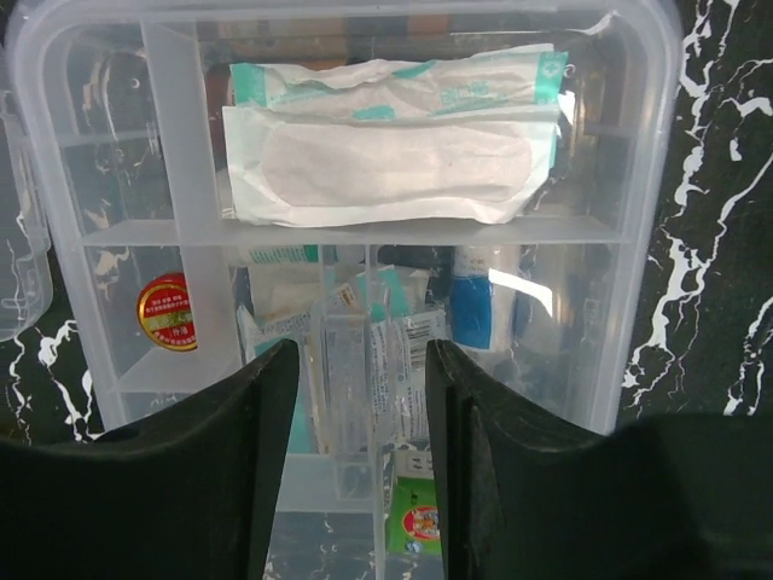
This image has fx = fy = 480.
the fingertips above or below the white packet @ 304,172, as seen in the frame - Below
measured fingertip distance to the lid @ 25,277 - 23.5 centimeters
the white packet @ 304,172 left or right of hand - Left
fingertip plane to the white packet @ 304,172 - 2.5 centimeters
